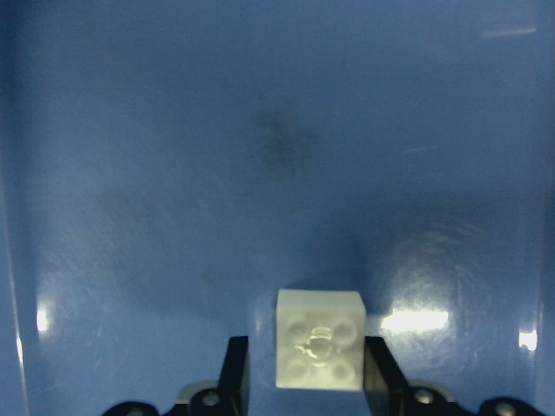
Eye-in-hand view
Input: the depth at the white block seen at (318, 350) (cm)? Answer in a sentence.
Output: I'd estimate 14.5 cm.
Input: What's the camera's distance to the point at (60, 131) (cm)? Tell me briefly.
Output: Approximately 15.6 cm.
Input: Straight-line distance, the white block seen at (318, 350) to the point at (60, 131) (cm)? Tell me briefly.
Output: 12.7 cm or so.
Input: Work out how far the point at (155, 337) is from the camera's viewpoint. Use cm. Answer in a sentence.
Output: Its depth is about 16.7 cm.
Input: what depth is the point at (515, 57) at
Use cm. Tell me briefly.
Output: Maybe 14.9 cm.
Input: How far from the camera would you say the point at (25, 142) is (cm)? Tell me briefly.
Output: Estimated at 15.6 cm.
